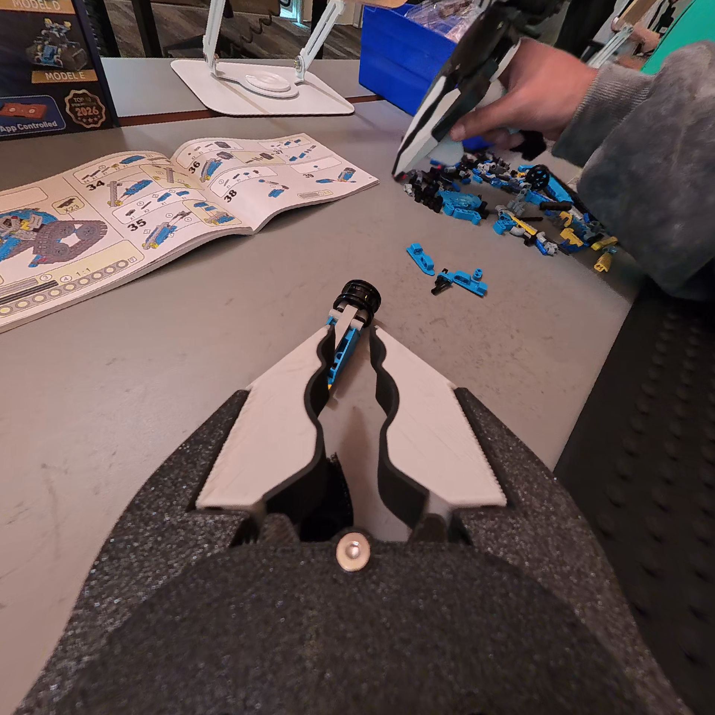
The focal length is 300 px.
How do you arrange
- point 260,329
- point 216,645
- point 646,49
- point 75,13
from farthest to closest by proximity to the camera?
point 646,49 > point 75,13 > point 260,329 > point 216,645

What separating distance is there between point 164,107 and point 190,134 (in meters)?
0.068

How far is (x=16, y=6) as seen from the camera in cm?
21.6

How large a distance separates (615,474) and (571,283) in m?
0.225

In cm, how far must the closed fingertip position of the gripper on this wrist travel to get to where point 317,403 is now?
5.9

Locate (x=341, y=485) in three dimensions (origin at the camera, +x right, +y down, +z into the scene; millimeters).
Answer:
(-9, 70, 165)

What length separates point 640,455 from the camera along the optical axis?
19.5 cm

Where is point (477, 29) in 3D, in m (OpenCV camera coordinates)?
(0.115, -0.313, 0.287)

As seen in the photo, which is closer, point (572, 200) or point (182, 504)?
point (182, 504)

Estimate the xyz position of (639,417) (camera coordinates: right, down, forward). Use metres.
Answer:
(0.201, 0.043, 0.214)

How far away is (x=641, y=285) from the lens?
36.0cm

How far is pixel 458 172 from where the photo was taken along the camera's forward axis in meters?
0.421

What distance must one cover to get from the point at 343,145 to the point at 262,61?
0.911 feet

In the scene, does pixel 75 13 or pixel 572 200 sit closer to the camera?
pixel 75 13

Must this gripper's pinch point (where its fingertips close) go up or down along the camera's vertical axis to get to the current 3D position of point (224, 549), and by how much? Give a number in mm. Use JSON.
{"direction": "down", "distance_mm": 50}

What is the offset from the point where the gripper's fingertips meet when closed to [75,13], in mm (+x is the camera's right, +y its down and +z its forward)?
(-223, -258, 85)

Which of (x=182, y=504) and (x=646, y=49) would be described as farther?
(x=646, y=49)

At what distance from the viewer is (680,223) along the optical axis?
0.908ft

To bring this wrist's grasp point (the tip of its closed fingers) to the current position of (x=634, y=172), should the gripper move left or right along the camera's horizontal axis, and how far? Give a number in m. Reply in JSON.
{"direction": "right", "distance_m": 0.257}

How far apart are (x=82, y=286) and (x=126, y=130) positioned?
0.748ft

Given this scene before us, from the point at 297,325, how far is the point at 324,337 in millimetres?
103

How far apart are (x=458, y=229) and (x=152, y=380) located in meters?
0.328

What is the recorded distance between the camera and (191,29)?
94.36 inches

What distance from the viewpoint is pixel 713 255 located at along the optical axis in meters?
0.276

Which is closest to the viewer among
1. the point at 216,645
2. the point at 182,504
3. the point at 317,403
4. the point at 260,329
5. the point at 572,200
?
the point at 216,645

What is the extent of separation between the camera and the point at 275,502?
0.210 feet

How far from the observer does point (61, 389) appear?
161 millimetres
